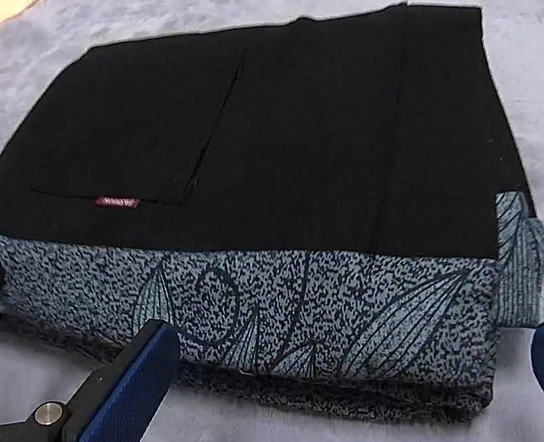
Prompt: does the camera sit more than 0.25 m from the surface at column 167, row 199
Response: no

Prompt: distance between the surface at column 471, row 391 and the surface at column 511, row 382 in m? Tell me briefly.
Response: About 0.04 m.

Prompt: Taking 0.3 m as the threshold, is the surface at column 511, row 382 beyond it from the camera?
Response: no

